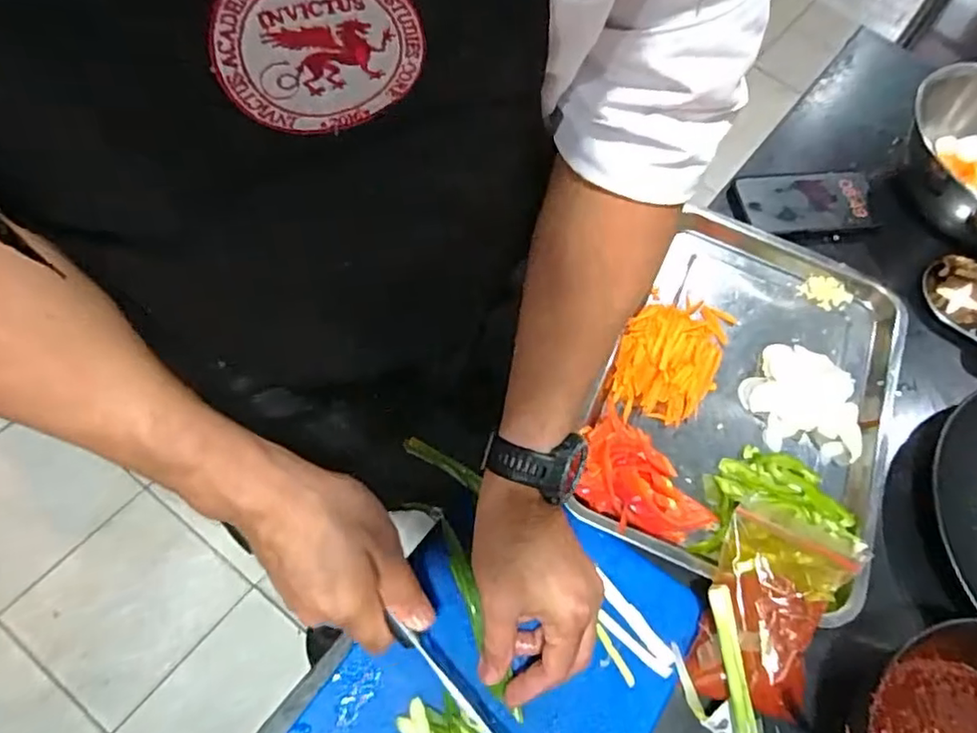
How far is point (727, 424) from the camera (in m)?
0.510
